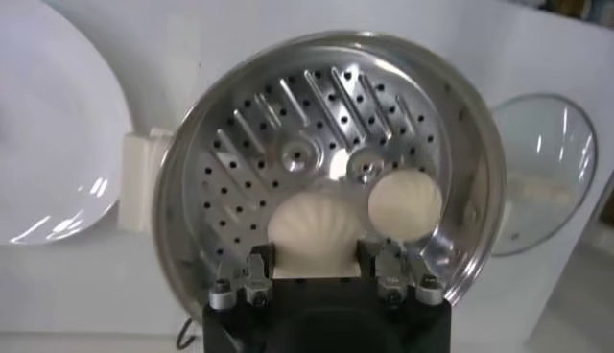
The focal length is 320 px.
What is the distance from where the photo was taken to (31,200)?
42.5cm

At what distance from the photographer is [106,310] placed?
0.505m

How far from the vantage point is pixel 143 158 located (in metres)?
0.245

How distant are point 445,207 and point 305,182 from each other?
0.159 metres

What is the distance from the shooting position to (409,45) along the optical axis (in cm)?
22.7

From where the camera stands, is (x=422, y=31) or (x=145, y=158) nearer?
(x=145, y=158)

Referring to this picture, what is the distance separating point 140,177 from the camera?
250 millimetres

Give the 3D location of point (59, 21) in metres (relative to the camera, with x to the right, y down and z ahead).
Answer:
(-0.277, -0.178, 0.348)

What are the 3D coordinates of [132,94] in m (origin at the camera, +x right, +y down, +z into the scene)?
(-0.228, -0.113, 0.406)

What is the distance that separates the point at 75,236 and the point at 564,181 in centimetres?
78.9

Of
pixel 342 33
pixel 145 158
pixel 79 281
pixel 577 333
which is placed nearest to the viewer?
pixel 342 33

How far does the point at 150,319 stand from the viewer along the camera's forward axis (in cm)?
52.4

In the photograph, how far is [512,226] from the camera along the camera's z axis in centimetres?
54.6

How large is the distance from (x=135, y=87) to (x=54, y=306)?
369mm

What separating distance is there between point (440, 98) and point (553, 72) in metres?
0.327

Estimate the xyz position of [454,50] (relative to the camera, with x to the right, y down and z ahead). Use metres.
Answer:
(0.210, -0.191, 0.454)

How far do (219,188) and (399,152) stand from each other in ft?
0.618

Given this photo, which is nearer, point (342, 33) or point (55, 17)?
point (342, 33)

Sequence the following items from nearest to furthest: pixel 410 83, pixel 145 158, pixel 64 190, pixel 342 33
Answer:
pixel 342 33
pixel 145 158
pixel 410 83
pixel 64 190

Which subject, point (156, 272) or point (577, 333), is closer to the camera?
point (156, 272)

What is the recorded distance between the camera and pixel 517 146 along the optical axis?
1.676ft

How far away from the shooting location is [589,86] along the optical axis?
50.7 cm

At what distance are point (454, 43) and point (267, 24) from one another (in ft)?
0.875
